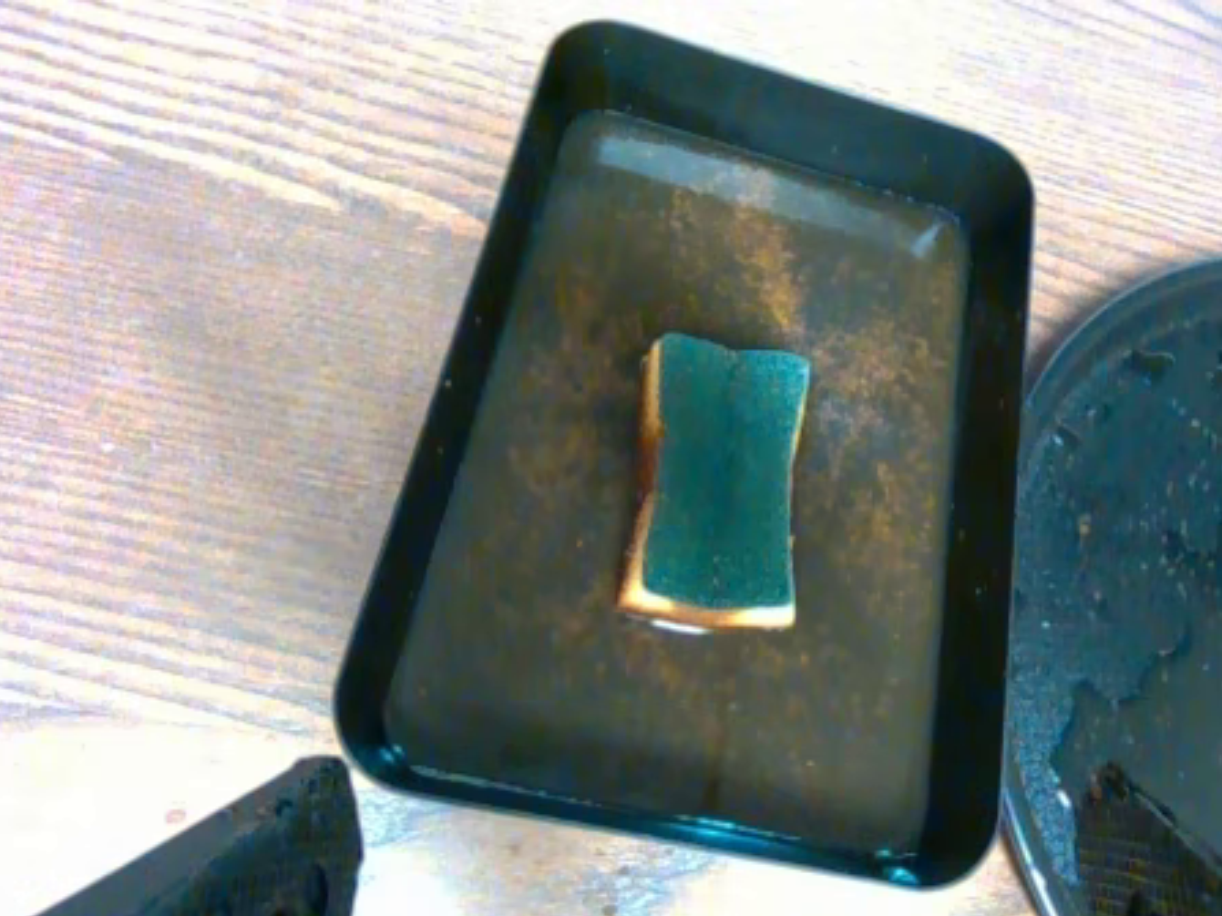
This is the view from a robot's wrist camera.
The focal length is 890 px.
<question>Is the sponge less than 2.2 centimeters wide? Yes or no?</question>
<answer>No.</answer>
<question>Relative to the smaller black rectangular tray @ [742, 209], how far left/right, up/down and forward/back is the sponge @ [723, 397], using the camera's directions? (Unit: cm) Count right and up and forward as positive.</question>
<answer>-0.8, -8.1, -6.2</answer>
